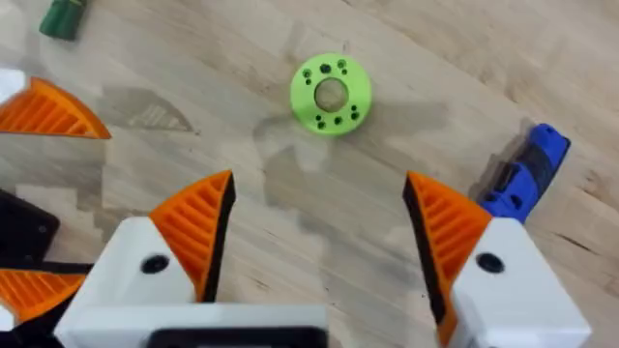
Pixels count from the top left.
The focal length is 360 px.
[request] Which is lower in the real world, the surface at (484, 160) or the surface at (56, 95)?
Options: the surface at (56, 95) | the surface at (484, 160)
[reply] the surface at (484, 160)
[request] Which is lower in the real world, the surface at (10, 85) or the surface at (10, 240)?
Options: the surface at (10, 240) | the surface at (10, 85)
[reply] the surface at (10, 240)
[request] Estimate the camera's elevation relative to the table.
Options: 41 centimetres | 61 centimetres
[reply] 41 centimetres
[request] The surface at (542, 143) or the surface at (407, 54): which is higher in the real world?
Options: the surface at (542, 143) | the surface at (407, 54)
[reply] the surface at (542, 143)
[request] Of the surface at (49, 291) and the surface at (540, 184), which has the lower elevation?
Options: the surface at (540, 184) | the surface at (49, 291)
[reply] the surface at (540, 184)
